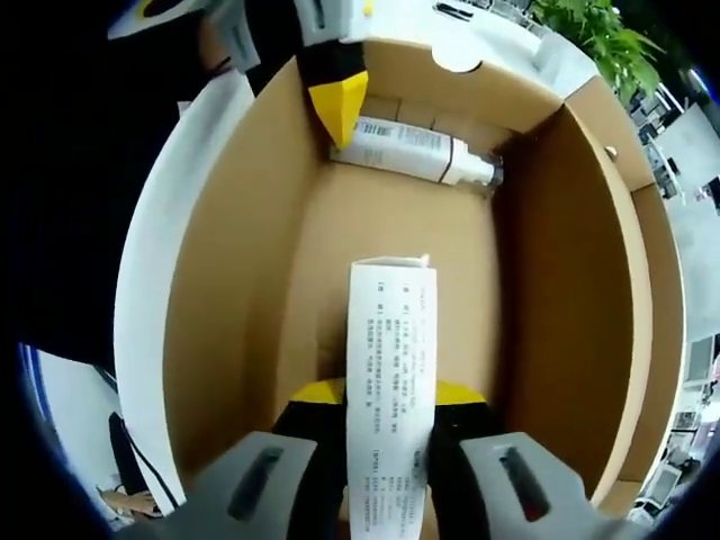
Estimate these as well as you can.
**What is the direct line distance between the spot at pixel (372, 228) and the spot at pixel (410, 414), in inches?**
approximately 4.3 in

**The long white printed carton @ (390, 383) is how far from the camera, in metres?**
approximately 0.066 m

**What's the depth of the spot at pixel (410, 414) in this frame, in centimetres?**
approximately 6.4 cm

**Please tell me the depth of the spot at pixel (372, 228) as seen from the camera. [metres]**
approximately 0.146 m

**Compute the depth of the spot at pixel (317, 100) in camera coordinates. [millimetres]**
approximately 89 mm

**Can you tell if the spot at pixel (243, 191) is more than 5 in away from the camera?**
no

